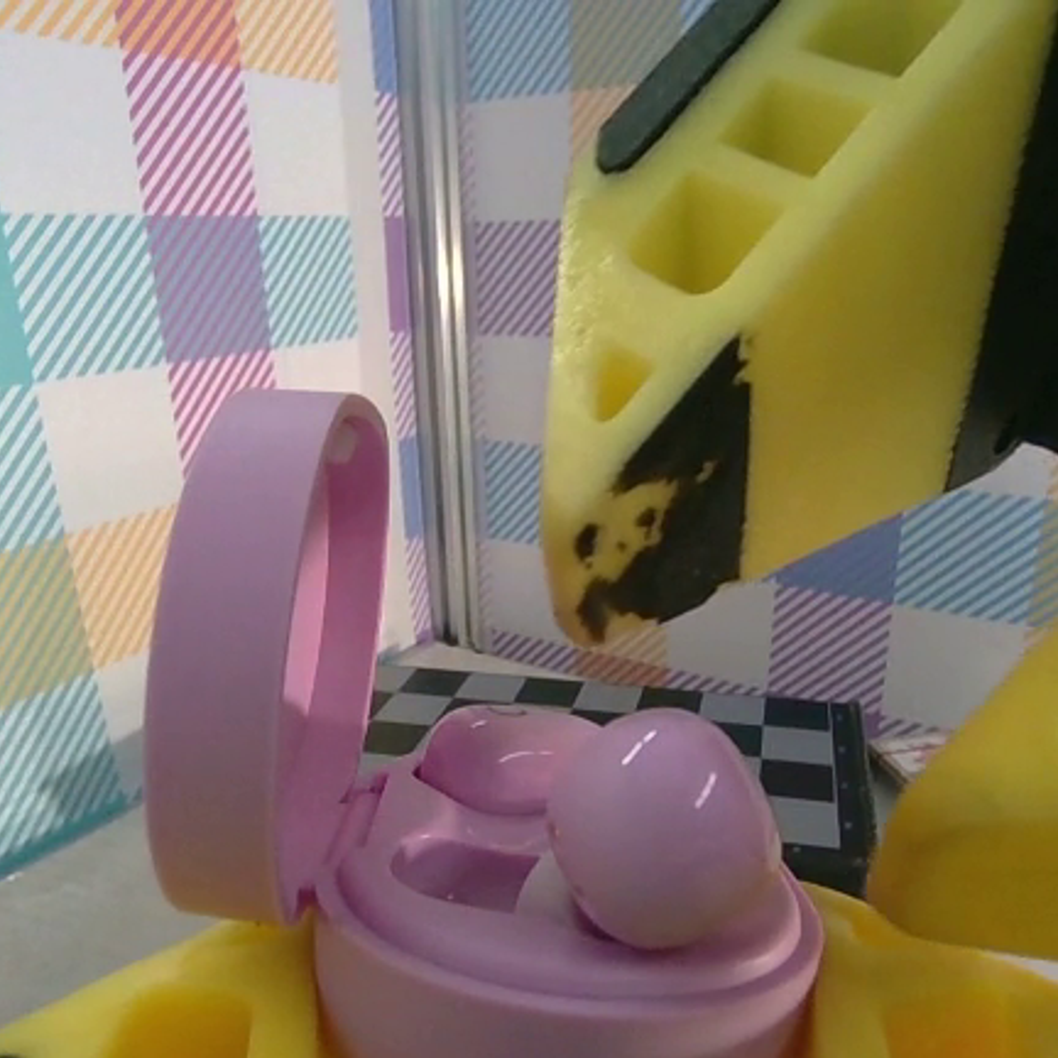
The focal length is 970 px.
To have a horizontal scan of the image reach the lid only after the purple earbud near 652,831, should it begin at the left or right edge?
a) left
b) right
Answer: b)
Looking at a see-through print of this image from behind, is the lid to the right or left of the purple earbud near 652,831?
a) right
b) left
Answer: a)
